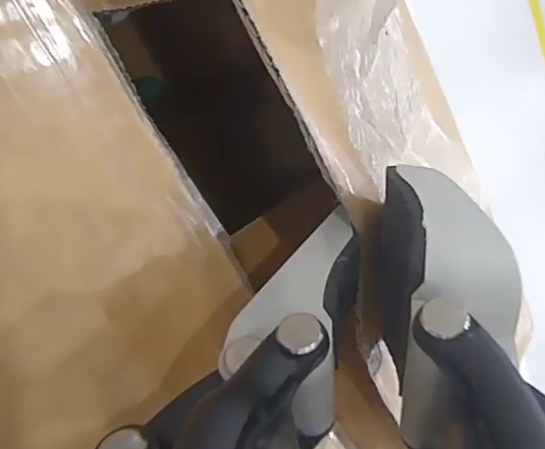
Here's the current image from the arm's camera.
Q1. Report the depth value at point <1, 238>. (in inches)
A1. 4.2 in

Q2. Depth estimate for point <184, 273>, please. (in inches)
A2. 4.9 in

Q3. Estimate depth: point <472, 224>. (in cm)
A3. 9.8 cm

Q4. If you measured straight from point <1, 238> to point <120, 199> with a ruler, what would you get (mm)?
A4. 24 mm

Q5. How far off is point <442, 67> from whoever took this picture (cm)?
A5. 144.6 cm

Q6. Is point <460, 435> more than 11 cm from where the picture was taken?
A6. No

